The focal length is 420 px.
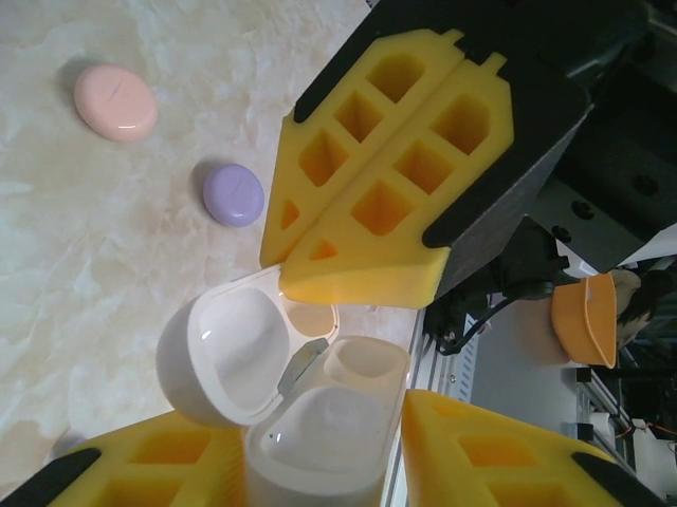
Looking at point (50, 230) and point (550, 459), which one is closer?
point (550, 459)

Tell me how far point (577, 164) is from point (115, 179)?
262 millimetres

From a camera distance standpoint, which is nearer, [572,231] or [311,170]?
[311,170]

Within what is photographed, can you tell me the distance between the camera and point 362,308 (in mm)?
410

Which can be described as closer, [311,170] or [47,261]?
[311,170]

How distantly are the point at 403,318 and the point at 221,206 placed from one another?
0.243m

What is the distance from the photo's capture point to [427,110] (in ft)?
0.278

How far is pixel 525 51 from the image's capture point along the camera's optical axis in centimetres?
7.9

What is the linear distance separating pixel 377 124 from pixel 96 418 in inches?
9.25

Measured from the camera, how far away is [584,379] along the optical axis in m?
0.811

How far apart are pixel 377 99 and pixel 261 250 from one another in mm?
42

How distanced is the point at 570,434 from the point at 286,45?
0.778m

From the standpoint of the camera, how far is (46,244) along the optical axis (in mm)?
234

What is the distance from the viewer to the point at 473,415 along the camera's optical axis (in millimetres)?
76

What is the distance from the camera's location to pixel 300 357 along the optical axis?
0.085 metres

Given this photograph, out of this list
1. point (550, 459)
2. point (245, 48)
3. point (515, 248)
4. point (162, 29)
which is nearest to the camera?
point (550, 459)

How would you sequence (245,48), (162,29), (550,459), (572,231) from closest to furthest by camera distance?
(550,459) → (572,231) → (162,29) → (245,48)

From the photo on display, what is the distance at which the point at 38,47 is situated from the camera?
9.93 inches

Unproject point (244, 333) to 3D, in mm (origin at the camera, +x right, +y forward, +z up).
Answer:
(-15, 73, -13)

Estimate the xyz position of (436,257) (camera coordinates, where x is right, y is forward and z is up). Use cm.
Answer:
(2.0, 8.0, 0.0)

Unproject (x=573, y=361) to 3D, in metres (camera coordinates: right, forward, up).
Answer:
(0.467, 0.794, -0.202)

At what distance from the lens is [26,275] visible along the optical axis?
22.5 cm
